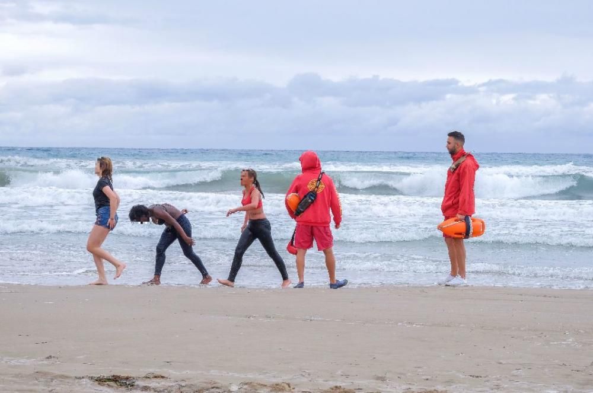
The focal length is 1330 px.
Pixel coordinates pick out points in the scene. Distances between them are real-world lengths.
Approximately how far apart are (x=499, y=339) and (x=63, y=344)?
2968 millimetres

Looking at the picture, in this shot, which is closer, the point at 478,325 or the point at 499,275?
the point at 478,325

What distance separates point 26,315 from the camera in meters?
10.7

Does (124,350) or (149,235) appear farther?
(149,235)

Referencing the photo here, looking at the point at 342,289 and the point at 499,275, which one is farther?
the point at 499,275

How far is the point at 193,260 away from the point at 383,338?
25.2ft

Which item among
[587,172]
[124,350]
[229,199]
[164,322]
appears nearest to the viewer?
[124,350]

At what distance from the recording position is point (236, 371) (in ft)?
24.6

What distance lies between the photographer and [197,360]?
7.90 metres

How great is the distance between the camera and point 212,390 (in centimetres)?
685

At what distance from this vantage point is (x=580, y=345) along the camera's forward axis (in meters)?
8.95

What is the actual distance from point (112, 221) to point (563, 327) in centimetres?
691

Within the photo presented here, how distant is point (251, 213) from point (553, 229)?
11905mm

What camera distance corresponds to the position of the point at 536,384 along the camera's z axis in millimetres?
7137

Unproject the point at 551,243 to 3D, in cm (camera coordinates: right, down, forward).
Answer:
(446, 83, 2336)

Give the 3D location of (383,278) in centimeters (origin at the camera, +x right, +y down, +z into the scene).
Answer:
(115, 109, 1767)

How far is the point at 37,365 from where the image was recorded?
7.69 meters

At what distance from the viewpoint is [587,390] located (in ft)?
22.7

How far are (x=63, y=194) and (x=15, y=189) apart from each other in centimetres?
253

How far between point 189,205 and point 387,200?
20.1 ft

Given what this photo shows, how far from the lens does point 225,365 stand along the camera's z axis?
773 cm

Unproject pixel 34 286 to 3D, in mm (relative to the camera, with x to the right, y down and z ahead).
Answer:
(-2891, 986, 14687)

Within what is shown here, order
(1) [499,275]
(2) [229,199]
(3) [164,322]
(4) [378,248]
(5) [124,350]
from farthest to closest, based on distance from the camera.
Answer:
(2) [229,199] > (4) [378,248] > (1) [499,275] > (3) [164,322] > (5) [124,350]
